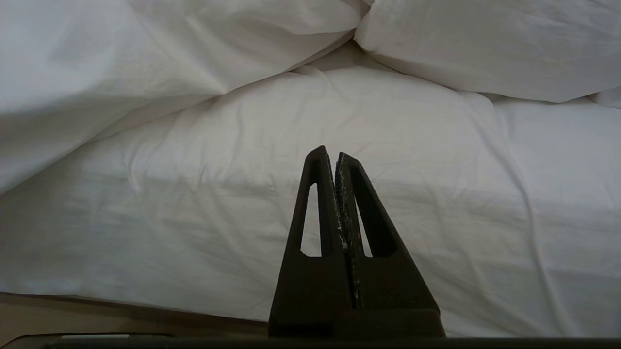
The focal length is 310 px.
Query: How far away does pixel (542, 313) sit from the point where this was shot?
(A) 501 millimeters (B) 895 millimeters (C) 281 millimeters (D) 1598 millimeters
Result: (C) 281 millimeters
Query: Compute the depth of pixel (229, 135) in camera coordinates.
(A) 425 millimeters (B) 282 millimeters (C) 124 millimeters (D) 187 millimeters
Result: (B) 282 millimeters
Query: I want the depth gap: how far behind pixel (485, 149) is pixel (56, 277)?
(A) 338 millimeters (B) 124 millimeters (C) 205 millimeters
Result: (B) 124 millimeters
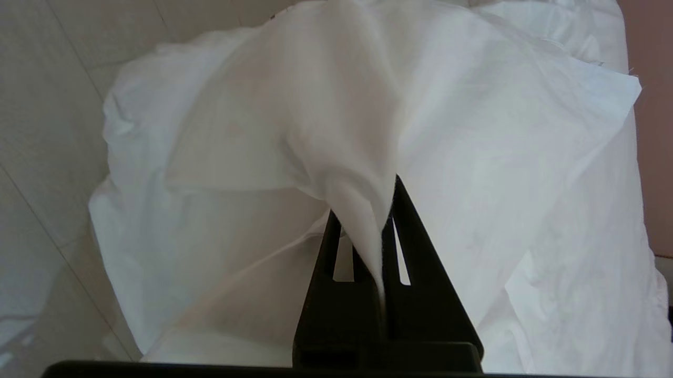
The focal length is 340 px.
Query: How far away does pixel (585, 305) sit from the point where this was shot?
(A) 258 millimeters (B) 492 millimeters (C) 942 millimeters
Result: (C) 942 millimeters
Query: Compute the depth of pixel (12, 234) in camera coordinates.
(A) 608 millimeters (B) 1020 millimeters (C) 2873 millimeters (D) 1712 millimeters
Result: (A) 608 millimeters
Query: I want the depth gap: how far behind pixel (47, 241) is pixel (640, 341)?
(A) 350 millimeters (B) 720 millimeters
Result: (B) 720 millimeters
